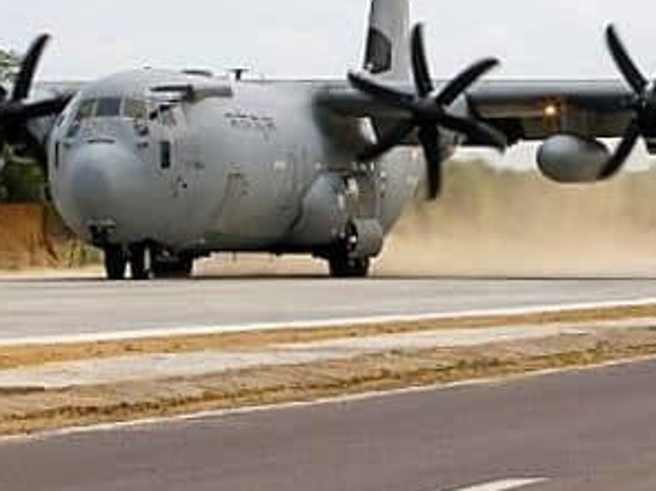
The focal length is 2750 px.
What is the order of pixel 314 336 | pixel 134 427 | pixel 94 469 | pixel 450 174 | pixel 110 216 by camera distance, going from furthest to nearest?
1. pixel 450 174
2. pixel 110 216
3. pixel 314 336
4. pixel 134 427
5. pixel 94 469

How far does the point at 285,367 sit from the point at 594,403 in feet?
14.9

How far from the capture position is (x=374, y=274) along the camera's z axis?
6947 cm

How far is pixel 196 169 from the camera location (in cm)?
5778

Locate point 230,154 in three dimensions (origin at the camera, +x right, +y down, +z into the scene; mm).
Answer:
(-2093, -1950, 58751)

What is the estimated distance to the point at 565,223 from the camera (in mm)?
79917

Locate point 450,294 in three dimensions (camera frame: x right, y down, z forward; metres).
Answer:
(2.17, 0.87, 48.89)

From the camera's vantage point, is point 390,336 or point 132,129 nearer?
point 390,336

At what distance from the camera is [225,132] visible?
193ft

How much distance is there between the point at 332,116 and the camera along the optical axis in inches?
2542

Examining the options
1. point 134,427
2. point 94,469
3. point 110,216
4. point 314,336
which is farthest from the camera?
point 110,216

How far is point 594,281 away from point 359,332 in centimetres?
2567

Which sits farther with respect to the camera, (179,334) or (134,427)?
(179,334)

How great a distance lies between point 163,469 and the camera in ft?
52.6

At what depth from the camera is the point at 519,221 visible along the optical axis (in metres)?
78.4

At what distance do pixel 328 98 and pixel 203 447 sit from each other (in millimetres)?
46656

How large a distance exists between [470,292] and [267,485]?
3560 centimetres

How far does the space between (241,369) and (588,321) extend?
12.6m

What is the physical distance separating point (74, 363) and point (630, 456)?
34.4 ft

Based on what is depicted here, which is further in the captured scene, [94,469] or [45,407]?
[45,407]

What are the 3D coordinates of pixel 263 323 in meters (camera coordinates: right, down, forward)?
(-0.84, 1.01, 35.79)

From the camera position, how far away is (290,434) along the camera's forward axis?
62.0ft

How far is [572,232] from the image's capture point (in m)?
80.1
